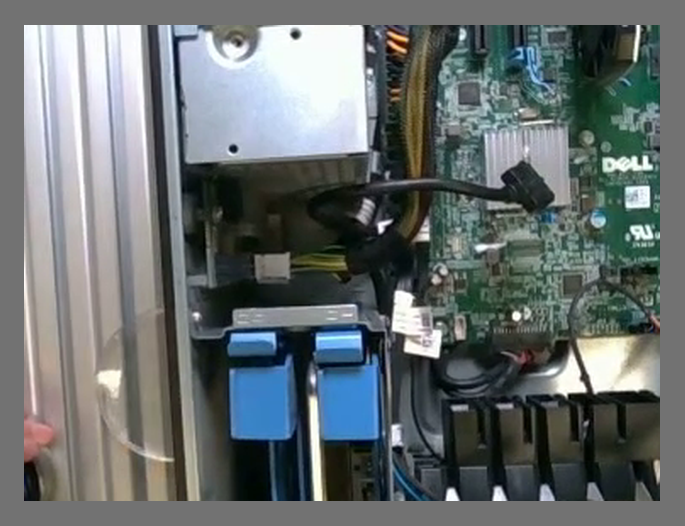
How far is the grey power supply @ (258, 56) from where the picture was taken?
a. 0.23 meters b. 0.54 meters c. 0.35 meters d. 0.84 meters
a. 0.23 meters
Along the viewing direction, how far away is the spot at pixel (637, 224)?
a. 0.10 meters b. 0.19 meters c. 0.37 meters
c. 0.37 meters
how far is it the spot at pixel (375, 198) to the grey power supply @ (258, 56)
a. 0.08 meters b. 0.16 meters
b. 0.16 meters
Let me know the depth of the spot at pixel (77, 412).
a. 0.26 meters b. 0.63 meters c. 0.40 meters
c. 0.40 meters
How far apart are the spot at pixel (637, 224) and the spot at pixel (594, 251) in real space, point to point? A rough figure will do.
0.03 meters
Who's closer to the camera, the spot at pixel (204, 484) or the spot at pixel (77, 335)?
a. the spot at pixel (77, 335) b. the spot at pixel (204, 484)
b. the spot at pixel (204, 484)
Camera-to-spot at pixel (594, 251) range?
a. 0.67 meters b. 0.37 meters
b. 0.37 meters
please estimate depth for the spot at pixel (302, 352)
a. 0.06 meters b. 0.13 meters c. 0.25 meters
c. 0.25 meters
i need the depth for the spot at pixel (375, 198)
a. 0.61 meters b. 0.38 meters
b. 0.38 meters
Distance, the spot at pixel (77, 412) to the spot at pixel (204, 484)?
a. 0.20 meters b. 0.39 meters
a. 0.20 meters
